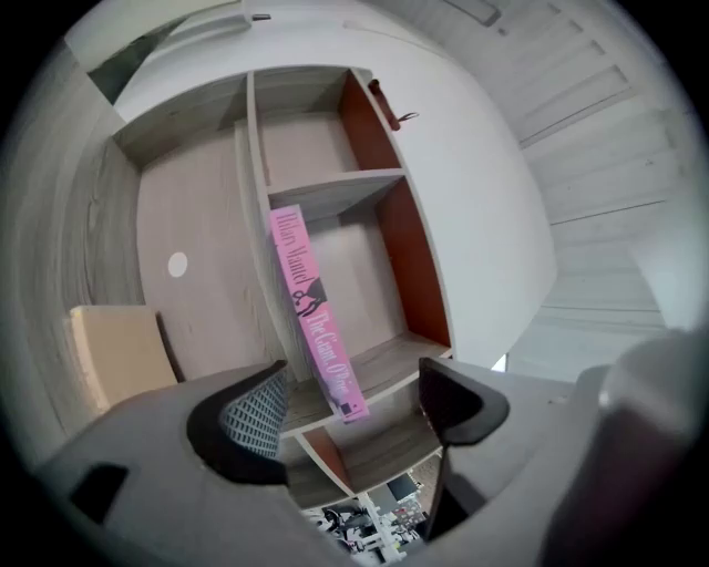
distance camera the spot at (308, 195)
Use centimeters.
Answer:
21.2 cm.
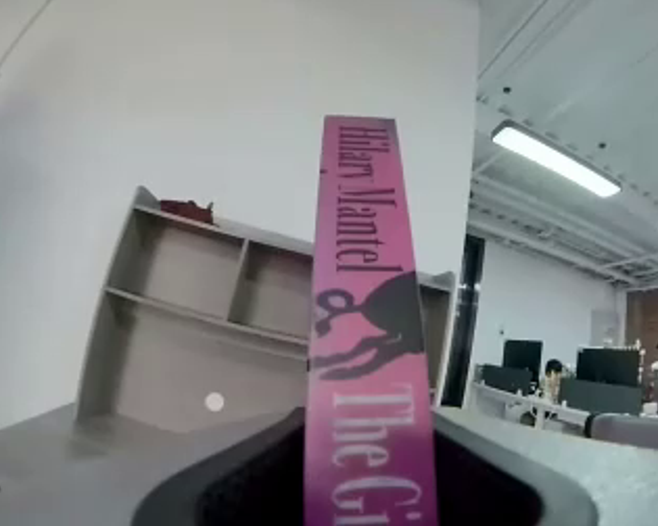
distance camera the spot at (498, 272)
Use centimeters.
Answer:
364.3 cm.
